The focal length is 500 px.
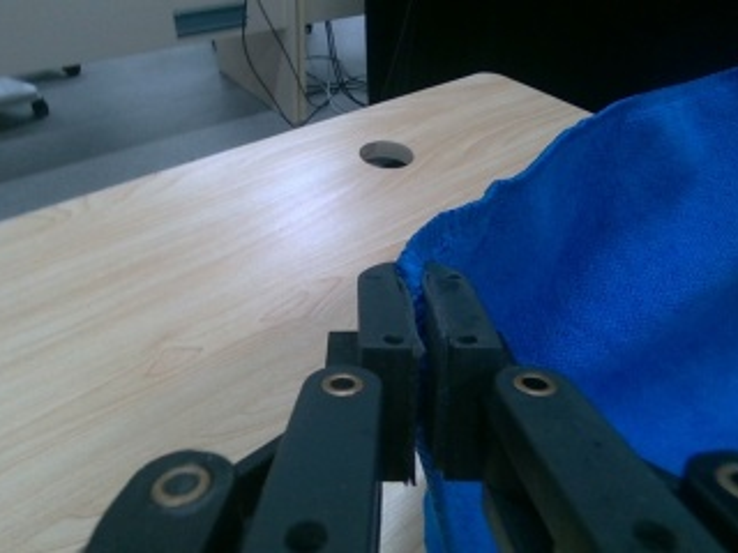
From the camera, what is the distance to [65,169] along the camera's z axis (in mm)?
1428

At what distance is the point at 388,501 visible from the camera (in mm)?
225

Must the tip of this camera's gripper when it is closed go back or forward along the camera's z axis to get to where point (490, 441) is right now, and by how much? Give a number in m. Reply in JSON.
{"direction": "back", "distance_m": 0.034}

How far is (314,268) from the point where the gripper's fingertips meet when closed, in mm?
225

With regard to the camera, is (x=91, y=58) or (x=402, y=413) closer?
(x=402, y=413)

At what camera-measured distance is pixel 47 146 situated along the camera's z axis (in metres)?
1.51

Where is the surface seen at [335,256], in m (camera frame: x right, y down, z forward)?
(-0.023, -0.013, 0.345)

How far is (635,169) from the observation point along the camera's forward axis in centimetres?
20.2

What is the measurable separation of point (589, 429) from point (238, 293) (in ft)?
0.89

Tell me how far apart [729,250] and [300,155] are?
1.077 ft

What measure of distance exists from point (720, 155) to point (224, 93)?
191.6 cm

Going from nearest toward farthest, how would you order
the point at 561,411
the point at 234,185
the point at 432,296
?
the point at 561,411, the point at 432,296, the point at 234,185

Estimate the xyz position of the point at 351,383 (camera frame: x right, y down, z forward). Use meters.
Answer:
(-0.003, 0.016, 0.075)

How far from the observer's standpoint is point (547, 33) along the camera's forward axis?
3.618 feet

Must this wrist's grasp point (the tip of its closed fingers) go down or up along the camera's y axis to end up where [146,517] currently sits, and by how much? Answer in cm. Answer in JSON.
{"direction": "down", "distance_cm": 1.8}

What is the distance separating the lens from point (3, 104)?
4.963 ft

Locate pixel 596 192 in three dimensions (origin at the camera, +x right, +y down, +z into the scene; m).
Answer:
(0.089, -0.033, 0.198)

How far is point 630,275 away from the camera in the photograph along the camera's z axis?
20.4 centimetres

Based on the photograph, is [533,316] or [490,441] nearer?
[490,441]

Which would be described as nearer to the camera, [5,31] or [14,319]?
[14,319]

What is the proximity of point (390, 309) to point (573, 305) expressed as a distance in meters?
0.13

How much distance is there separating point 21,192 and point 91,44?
43.9 cm

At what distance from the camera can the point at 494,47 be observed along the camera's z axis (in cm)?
121.2

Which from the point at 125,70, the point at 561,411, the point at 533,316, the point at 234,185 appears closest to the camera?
the point at 561,411

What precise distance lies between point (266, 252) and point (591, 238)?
213 millimetres

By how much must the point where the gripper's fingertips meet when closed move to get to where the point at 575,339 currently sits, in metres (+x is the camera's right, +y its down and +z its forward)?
(0.074, 0.017, 0.084)

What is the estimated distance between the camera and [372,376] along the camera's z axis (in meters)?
0.08
